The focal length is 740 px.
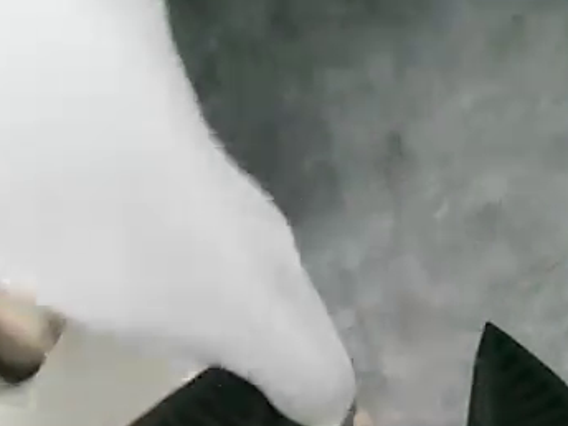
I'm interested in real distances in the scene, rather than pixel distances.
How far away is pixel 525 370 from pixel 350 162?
0.341ft

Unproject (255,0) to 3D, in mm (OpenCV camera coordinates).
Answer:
(-7, -54, 191)

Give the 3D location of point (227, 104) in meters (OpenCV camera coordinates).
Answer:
(-0.015, -0.029, 0.200)

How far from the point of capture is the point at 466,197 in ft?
0.676

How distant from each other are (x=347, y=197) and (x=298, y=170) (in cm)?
1.6

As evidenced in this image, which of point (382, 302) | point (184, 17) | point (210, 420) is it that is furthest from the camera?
point (382, 302)

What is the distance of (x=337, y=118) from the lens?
0.656ft

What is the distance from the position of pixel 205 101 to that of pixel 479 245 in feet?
0.285

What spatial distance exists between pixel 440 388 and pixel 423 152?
0.077 m

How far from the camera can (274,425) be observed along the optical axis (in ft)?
0.379

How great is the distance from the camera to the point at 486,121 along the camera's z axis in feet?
0.652

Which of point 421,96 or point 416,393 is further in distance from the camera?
point 416,393

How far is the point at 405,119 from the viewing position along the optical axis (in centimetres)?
19.9

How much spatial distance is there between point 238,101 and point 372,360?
0.288 ft

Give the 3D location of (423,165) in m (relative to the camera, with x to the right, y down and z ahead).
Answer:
(0.039, -0.013, 0.204)

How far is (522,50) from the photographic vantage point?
19.2cm

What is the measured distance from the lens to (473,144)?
0.659 ft

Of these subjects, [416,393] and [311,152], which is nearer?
[311,152]

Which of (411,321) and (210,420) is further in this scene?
(411,321)

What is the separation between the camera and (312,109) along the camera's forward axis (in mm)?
200

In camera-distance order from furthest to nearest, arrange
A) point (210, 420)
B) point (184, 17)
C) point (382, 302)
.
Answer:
point (382, 302), point (184, 17), point (210, 420)

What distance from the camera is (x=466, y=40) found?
0.192m

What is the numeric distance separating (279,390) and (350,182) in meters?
0.098
